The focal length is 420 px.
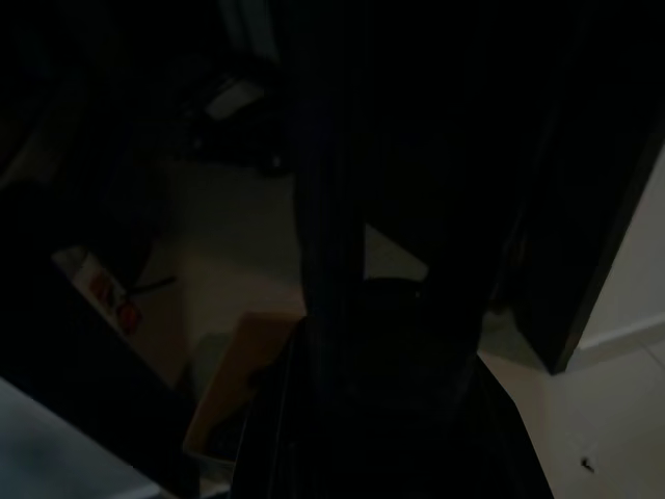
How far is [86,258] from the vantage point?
101.3 centimetres

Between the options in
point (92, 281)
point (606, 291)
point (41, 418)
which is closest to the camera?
point (41, 418)

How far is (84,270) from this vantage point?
0.993 m

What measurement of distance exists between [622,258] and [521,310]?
11.12 inches

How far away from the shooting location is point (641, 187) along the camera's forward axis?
21.12 inches

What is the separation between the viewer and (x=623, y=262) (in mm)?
665

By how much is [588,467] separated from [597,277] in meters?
0.355

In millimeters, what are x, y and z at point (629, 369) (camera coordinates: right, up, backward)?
(599, -249, -835)

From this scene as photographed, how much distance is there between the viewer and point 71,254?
989 millimetres

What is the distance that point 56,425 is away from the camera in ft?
1.762

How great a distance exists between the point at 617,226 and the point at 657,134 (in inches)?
5.73

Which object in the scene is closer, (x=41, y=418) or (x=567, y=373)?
(x=41, y=418)

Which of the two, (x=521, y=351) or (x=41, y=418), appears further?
(x=521, y=351)

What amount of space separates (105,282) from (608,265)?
1085mm

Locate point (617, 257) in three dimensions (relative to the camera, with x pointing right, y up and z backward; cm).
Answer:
(45.0, -1.9, -65.1)

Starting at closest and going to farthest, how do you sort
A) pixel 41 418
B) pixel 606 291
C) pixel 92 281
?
1. pixel 41 418
2. pixel 606 291
3. pixel 92 281

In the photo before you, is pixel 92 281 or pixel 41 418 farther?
pixel 92 281

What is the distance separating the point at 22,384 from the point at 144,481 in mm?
336

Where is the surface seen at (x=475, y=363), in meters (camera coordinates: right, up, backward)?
(0.024, -0.020, -0.070)

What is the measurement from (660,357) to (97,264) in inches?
50.19

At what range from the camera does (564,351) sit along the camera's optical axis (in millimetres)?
797

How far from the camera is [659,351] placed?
844 mm

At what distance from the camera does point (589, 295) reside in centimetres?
69.7
